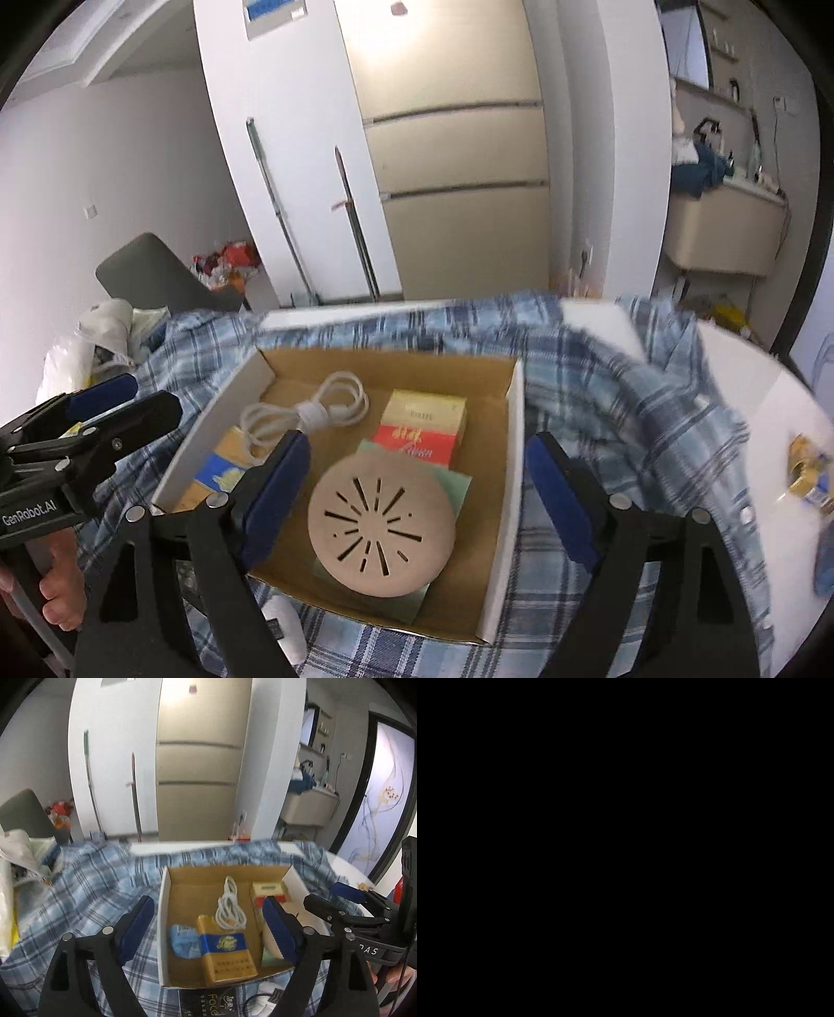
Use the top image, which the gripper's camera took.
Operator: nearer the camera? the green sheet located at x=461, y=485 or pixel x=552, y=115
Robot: Pretty sure it's the green sheet located at x=461, y=485.
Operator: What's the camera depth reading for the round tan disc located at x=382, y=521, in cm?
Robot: Depth: 14.6 cm.
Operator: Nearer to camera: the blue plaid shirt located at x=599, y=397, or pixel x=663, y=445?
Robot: Closer: pixel x=663, y=445
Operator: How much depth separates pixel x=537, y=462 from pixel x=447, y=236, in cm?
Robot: Approximately 87.9 cm.
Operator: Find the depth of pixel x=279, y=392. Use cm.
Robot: It's roughly 29.1 cm from the lens.
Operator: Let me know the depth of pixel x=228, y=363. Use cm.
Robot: Depth: 34.8 cm.
